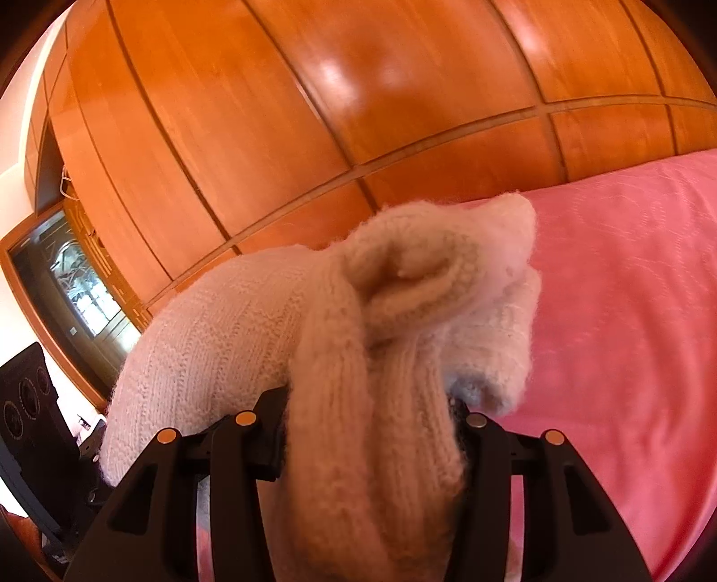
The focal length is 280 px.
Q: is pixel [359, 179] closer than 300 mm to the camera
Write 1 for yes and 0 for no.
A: 0
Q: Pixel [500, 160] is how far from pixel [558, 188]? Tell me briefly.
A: Somewhere around 139 mm.
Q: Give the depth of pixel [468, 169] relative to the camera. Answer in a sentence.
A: It's about 450 mm away.
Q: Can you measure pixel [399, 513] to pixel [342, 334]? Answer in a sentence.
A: It's about 63 mm.
